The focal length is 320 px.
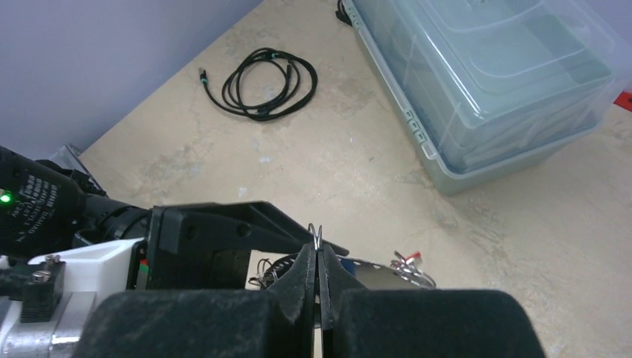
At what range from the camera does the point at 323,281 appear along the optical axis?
9.3 cm

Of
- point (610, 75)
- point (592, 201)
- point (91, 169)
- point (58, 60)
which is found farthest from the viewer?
point (91, 169)

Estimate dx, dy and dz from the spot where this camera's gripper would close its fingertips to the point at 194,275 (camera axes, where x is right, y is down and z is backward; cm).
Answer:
(-7.1, 2.7, -3.6)

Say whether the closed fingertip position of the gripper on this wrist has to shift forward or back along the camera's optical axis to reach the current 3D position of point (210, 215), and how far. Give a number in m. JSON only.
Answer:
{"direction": "forward", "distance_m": 0.031}

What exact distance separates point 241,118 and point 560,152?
0.563 m

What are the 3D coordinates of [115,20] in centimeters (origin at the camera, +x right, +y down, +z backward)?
(-38.4, -30.3, -59.5)

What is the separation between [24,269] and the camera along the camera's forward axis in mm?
128

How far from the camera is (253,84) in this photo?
67.0 cm

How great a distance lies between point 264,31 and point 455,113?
535 mm

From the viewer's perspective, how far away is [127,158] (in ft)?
2.110

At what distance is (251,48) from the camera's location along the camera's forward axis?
2.340 feet

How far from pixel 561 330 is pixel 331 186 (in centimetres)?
37.7

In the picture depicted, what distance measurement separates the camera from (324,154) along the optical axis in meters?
0.578

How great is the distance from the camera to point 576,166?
1.652ft

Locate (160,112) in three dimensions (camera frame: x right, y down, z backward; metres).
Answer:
(-0.340, -0.150, -0.679)

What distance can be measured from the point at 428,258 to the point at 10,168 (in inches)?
18.35

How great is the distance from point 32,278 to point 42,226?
80mm

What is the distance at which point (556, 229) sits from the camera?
471mm

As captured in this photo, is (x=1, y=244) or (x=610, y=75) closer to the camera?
(x=1, y=244)

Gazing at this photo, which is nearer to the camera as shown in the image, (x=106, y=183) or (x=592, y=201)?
(x=592, y=201)

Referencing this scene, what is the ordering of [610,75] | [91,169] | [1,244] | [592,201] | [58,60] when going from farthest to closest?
[91,169] → [58,60] → [592,201] → [610,75] → [1,244]

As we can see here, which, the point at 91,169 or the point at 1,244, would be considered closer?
the point at 1,244

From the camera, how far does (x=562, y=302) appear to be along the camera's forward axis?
1.420 ft

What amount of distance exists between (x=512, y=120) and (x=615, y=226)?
0.932 ft

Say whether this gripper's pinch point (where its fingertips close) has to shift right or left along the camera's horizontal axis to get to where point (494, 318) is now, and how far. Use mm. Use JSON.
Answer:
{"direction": "right", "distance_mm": 19}

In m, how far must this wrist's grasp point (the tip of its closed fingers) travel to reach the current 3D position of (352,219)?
0.380

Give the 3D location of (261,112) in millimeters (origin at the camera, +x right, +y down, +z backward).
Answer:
(-118, -137, -630)
